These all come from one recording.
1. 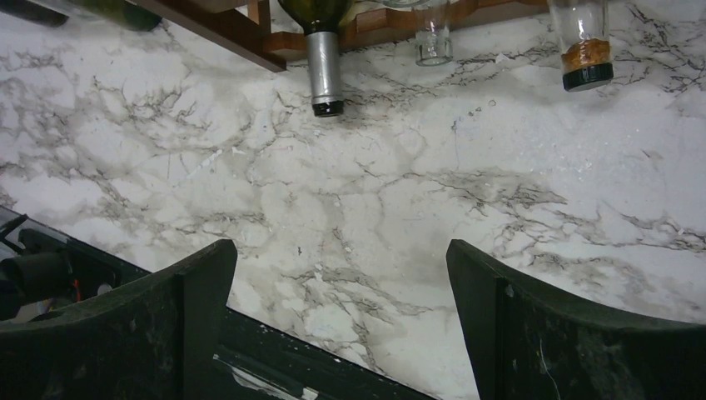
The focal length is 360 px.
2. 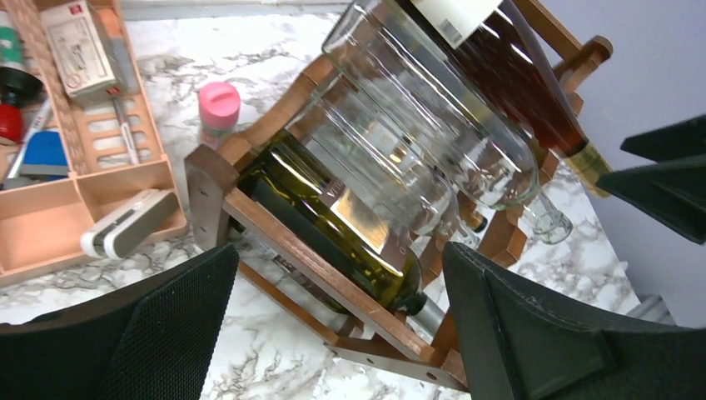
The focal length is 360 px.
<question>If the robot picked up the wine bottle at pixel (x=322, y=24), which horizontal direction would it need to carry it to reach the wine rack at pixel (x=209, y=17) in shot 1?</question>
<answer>left</answer>
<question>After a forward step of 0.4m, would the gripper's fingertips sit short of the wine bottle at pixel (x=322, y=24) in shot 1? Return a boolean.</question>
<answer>false</answer>
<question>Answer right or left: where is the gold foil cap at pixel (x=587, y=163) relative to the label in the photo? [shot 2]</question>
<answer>right</answer>
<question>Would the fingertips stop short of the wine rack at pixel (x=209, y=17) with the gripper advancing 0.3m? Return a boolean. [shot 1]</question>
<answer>false</answer>
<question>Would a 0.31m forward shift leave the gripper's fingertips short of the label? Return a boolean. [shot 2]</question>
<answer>false</answer>
